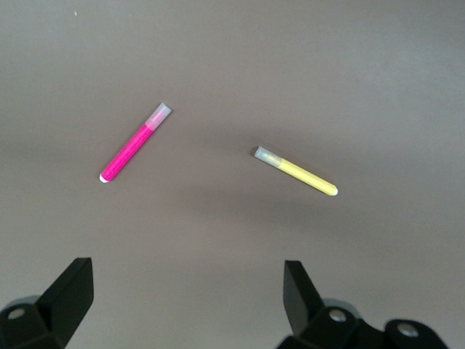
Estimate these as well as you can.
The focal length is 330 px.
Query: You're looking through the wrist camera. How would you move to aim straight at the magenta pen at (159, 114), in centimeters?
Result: left: 5.5 and up: 7.4
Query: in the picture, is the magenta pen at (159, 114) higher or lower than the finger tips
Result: higher
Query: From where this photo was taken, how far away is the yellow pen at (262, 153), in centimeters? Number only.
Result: 44.1
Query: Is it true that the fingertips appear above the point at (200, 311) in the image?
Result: yes
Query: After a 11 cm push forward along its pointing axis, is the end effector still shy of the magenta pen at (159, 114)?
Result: yes
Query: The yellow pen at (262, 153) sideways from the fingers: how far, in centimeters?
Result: right: 8.1
